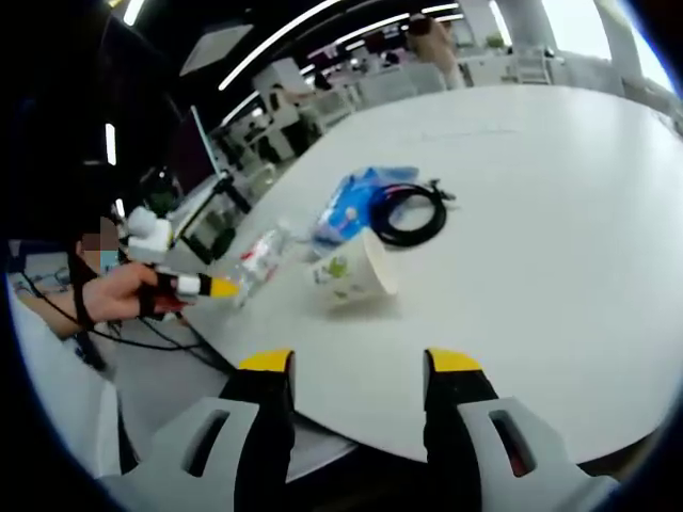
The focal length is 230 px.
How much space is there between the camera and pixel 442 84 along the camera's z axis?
83.2cm

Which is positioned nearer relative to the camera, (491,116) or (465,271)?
(465,271)

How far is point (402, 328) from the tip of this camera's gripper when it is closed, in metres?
0.090

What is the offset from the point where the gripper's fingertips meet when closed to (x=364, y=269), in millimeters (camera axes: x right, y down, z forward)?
(1, -39, 78)

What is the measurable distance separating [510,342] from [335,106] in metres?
3.093

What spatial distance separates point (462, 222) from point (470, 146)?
22.7cm

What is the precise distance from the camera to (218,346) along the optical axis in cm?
30.3

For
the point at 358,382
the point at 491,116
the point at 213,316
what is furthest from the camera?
the point at 491,116

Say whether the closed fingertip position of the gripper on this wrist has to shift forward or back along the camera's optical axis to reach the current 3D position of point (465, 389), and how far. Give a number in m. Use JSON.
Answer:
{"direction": "back", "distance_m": 0.063}

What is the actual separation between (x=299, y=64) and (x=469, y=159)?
440.2 centimetres

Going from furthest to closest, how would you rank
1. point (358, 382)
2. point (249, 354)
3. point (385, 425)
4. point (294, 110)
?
point (294, 110) → point (249, 354) → point (358, 382) → point (385, 425)

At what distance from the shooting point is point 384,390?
0.171 m

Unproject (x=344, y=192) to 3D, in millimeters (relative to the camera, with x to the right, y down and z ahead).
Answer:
(-12, -98, 371)

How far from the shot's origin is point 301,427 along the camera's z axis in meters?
0.170

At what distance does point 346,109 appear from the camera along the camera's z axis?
255.9 cm

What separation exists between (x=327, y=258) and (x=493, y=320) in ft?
0.579

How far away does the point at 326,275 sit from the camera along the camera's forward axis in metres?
0.225

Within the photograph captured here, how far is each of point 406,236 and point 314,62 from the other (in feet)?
13.330

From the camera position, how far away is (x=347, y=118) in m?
1.047

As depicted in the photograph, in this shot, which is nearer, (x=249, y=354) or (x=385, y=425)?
(x=385, y=425)

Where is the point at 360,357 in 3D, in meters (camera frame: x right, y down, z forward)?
(0.009, 0.104, 0.204)

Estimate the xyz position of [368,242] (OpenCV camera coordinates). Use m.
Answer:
(0.018, -0.009, 0.232)

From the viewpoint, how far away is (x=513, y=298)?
6.66 inches

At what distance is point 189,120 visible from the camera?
451 mm

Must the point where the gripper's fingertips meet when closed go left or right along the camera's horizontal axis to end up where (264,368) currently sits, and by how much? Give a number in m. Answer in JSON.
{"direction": "left", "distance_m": 0.049}

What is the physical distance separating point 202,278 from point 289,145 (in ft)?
13.103

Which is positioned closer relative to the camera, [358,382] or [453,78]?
[358,382]
